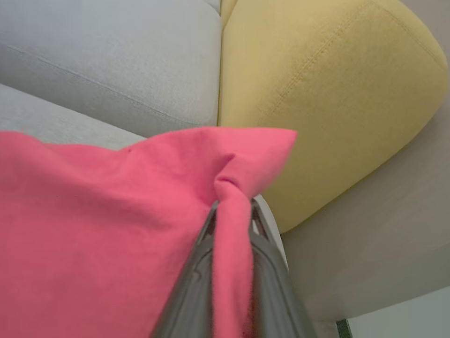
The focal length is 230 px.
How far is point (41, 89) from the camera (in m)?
0.370
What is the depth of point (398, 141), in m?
0.433
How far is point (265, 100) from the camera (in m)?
0.409
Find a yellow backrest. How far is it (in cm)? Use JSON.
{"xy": [321, 93], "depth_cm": 36.4}
